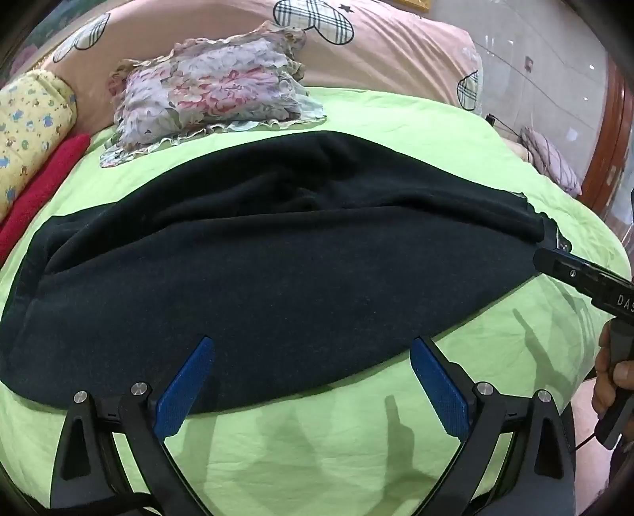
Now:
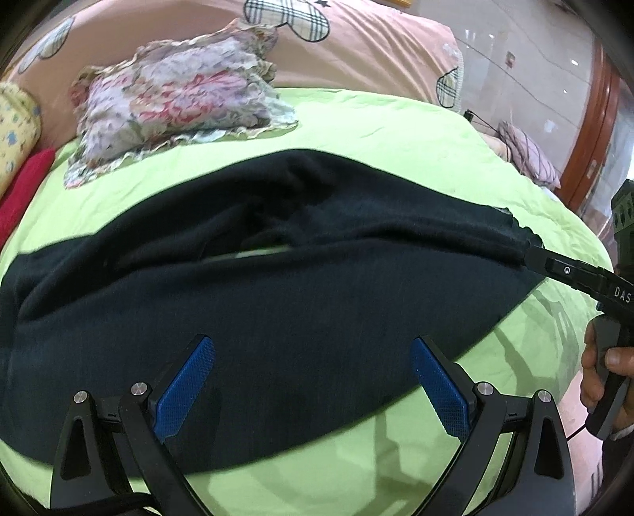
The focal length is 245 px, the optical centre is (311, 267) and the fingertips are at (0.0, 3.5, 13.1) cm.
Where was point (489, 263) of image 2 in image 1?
[504, 236]
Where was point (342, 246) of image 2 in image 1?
[365, 211]
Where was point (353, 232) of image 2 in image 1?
[376, 201]
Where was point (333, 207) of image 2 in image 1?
[358, 183]
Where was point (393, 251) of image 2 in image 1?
[412, 218]
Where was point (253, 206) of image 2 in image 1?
[281, 177]
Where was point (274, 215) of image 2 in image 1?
[302, 186]
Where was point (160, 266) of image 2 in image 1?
[194, 221]
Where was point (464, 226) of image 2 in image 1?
[480, 202]
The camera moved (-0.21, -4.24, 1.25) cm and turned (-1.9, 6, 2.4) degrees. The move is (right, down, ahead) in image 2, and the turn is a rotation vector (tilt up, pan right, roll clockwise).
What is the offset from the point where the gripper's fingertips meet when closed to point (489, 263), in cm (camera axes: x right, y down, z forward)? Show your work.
Match in image 1: (504, 236)
Lens distortion: too large to triangulate
Estimated depth ≈ 20.2 cm
Right of the camera ≈ 18.1 cm
Down from the camera ≈ -0.3 cm
Offset = (right, down, depth) - fingertips = (18.1, -0.3, 20.2) - (0.0, 3.5, 13.1) = (18.1, -3.8, 7.1) cm
Between the fingers? no
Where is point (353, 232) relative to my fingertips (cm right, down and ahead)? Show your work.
Match in image 1: (376, 201)
Lens distortion: too large to triangulate
Estimated depth ≈ 21.8 cm
Right of the camera = (x - centre x) × depth / focal length = (353 - 311) × 21.8 / 245 = 3.7 cm
Down from the camera = (y - centre y) × depth / focal length = (232 - 267) × 21.8 / 245 = -3.1 cm
Offset = (right, down, depth) - fingertips = (3.7, -3.1, 21.8) - (0.0, 3.5, 13.1) = (3.7, -6.6, 8.7) cm
Between the fingers? no
